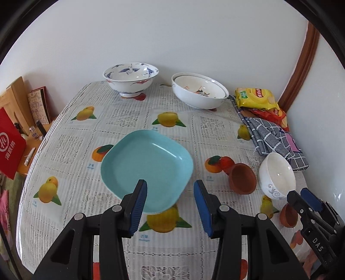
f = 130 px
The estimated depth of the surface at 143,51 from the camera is 0.39 m.
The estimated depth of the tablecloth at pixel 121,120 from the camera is 0.32 m.
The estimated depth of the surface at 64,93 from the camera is 0.45 m.
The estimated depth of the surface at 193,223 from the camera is 0.20 m.
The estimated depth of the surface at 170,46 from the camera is 0.38 m.
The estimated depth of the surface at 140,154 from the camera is 0.26 m.
